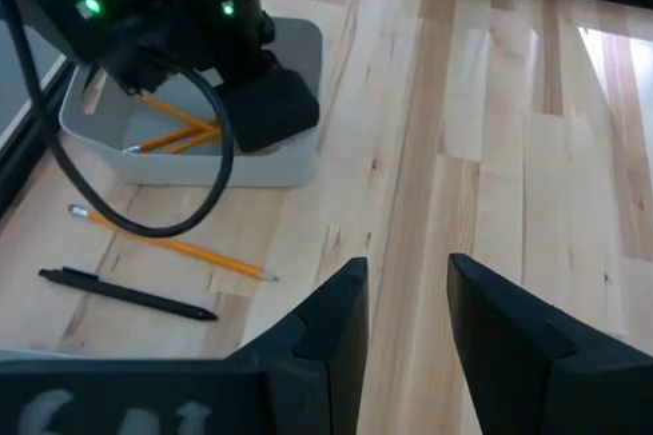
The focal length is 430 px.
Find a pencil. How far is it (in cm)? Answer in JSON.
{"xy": [184, 248], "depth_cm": 35.9}
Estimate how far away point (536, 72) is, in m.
0.493
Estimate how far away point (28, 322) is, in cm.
32.5
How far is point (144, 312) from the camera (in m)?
0.335
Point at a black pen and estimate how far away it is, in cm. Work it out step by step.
Location: (70, 276)
Opposite edges: (41, 269), (216, 316)
Size in the image = √((216 − 41)² + (316 − 269)²) = 181 px
Real size ≈ 14.5 cm
Distance from the camera = focal length × real size / size in the image = 430 × 14.5 / 181 = 34.4 cm
